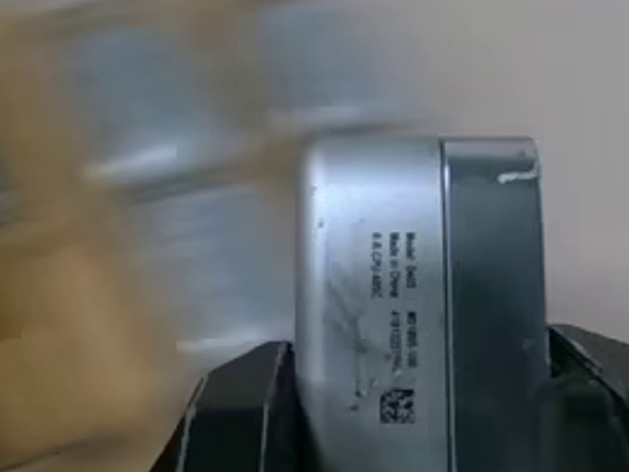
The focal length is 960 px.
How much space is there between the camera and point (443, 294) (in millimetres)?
90

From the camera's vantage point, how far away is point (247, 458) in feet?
0.24

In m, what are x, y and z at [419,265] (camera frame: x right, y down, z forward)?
(0.010, 0.003, 0.091)

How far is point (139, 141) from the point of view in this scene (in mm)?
212

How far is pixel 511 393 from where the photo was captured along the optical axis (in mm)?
86

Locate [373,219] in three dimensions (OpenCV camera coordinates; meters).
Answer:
(0.006, -0.002, 0.092)

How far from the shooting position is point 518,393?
3.40 inches

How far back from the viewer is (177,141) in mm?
214

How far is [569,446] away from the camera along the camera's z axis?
7.6 centimetres

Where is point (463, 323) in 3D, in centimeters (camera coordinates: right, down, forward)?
(1.4, 0.8, 8.9)

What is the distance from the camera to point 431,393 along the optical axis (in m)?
0.09

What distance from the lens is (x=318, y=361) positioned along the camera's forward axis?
3.49 inches
